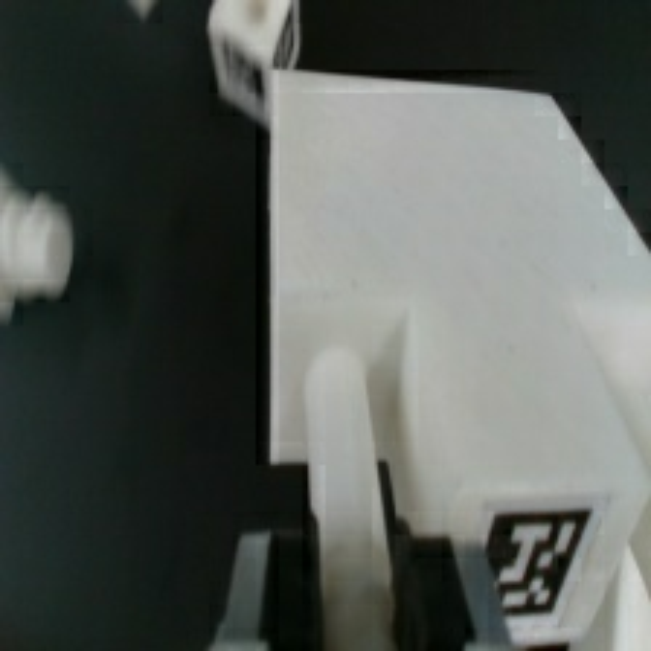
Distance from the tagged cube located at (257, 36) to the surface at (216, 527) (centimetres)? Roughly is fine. approximately 12 cm
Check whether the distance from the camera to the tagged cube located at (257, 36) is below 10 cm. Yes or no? no
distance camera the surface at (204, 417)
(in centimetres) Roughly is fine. approximately 20 cm
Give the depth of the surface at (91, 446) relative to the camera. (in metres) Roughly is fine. approximately 0.20 m
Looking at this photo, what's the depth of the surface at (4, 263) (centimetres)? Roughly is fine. approximately 20 cm
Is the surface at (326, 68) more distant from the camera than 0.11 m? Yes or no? yes
